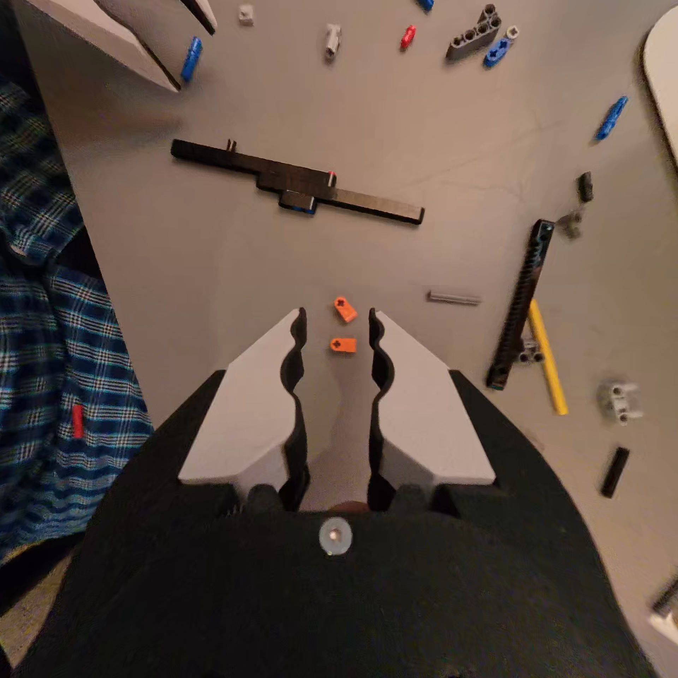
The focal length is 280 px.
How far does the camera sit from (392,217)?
0.174 meters

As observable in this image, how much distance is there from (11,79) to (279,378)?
32.3 centimetres

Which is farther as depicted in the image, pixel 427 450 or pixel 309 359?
pixel 309 359

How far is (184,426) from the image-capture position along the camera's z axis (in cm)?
7.3

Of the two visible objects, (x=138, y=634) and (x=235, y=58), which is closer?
(x=138, y=634)

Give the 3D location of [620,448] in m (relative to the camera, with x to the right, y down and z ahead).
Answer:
(0.167, 0.065, 0.169)

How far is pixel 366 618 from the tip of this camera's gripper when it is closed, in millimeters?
125

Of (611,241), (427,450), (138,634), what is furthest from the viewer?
(611,241)

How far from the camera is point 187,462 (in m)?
0.065

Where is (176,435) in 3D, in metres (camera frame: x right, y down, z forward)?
(-0.040, 0.024, 0.071)

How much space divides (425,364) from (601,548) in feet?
0.629

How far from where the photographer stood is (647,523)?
17.1 cm

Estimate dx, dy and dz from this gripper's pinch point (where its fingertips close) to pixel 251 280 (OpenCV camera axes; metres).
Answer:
(-0.056, -0.022, 0.027)

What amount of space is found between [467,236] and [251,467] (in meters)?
0.174

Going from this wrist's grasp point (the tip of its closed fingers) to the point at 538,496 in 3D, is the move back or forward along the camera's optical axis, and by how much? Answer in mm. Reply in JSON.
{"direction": "back", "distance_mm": 93}

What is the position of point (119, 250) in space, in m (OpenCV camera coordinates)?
(-0.141, -0.056, 0.182)

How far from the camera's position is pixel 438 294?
171 mm

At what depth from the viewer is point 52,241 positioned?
20.3 centimetres

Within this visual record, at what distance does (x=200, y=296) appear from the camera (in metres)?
0.181

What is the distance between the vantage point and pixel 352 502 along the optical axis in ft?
0.584

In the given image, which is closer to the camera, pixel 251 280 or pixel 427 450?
pixel 427 450

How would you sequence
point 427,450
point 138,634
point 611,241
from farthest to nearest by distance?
point 611,241, point 427,450, point 138,634

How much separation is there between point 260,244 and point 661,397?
0.260 metres

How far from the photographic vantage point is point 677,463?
170 mm

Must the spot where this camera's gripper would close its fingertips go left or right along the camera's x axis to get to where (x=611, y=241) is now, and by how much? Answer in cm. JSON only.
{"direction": "right", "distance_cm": 16.3}

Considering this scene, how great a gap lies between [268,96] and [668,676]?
429 mm

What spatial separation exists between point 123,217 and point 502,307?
245 mm
